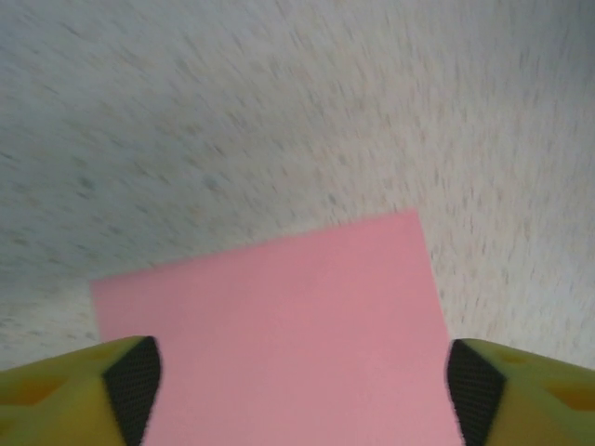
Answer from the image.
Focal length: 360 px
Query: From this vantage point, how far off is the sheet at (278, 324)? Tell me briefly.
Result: The range from the camera to the sheet at (278, 324) is 0.206 m.
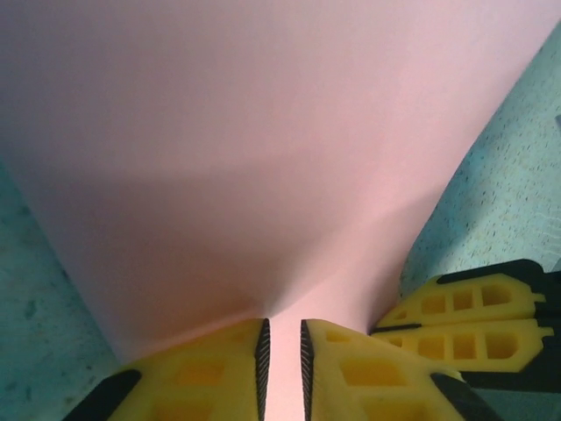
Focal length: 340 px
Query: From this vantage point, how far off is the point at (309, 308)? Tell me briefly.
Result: The range from the camera to the point at (309, 308) is 0.118 m.
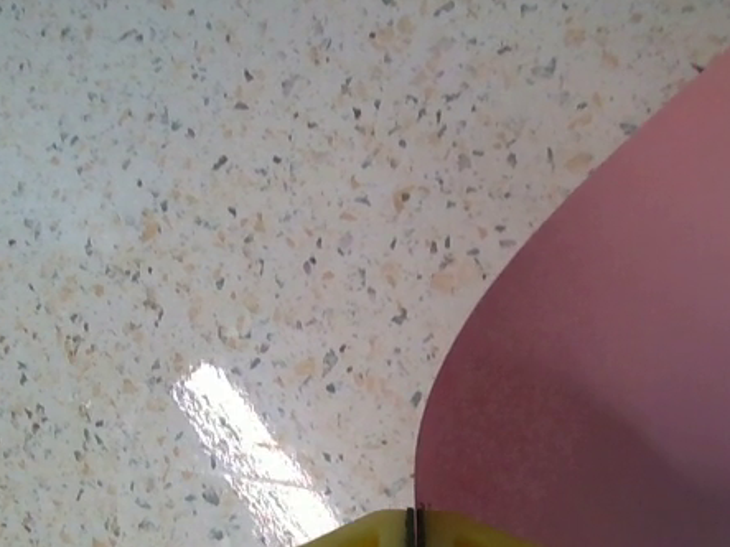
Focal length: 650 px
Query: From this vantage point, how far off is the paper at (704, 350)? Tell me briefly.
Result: The range from the camera to the paper at (704, 350) is 0.097 m.
